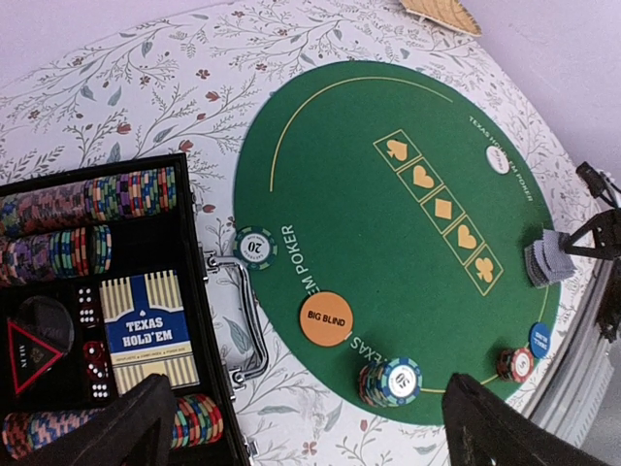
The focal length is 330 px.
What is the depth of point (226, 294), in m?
0.274
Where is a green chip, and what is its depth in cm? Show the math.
Position in the image: (255, 247)
Edge pixels: (233, 248), (277, 248)
Size in pixels = 277 - 233 = 44 px
Real size ≈ 3.9 cm
Depth = focal length * real size / size in pixels = 330 * 3.9 / 44 = 29.2 cm
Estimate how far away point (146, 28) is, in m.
0.358
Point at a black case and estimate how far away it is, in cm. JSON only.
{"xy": [160, 242], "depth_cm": 25.5}
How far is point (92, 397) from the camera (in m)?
0.194
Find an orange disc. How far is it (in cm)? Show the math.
Position in the image: (326, 317)
Edge pixels: (326, 291), (326, 346)
Size in pixels = 346 - 291 = 55 px
Real size ≈ 4.9 cm
Depth = focal length * real size / size in pixels = 330 * 4.9 / 55 = 29.4 cm
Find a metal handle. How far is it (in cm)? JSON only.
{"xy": [214, 261], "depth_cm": 25.9}
